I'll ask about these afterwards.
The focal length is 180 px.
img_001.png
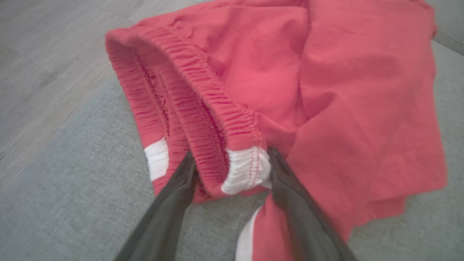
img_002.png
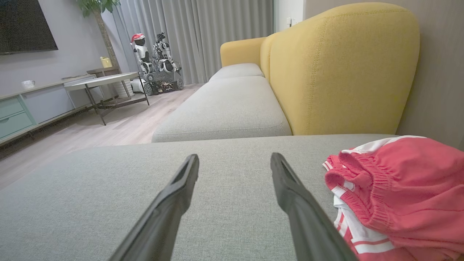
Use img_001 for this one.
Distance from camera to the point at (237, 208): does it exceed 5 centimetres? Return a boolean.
True
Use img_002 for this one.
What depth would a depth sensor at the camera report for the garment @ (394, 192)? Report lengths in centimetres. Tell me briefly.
That's 18.9 centimetres.
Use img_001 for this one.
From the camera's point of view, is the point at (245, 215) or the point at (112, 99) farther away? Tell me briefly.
The point at (112, 99), I'd say.
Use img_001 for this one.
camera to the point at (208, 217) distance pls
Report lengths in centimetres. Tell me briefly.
About 8.8 centimetres.
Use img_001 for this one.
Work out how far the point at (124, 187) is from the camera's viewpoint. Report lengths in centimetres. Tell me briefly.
Depth: 9.2 centimetres.
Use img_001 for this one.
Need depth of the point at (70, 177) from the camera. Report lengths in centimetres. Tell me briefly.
9.5 centimetres, roughly.
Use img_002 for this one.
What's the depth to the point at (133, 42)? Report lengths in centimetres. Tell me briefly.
I'd estimate 322.2 centimetres.
